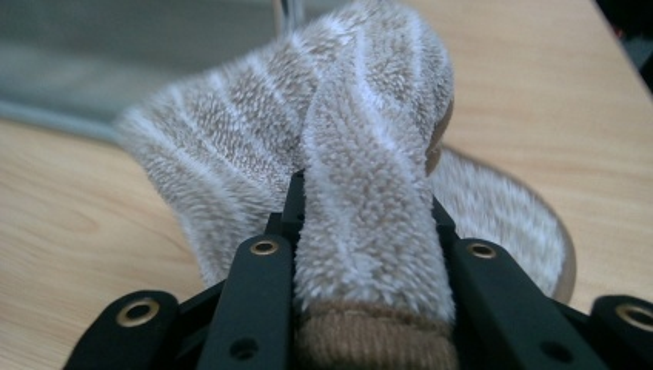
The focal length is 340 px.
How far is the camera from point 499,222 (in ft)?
0.460

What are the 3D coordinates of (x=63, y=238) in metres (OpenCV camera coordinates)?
(-0.113, 0.023, 0.144)

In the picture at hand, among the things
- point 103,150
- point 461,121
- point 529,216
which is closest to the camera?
point 529,216

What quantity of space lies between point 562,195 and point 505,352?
148 mm

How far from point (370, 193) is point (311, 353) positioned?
0.037 meters

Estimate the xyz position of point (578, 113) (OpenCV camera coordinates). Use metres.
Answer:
(0.158, -0.045, 0.208)

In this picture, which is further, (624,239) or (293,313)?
(624,239)

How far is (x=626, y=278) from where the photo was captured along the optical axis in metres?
0.136

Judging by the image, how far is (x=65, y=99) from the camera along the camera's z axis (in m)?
0.207

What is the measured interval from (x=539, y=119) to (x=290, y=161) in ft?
0.552

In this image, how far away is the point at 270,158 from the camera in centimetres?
12.4

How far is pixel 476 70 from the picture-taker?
0.783ft

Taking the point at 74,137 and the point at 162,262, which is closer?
the point at 162,262

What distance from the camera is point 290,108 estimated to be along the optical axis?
0.125 metres

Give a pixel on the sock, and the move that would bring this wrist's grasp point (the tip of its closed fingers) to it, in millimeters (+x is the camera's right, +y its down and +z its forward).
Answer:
[362,147], offset (1, -17, -23)

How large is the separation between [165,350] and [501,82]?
0.812ft

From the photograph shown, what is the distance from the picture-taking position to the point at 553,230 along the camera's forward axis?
141 millimetres

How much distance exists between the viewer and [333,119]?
0.326 feet
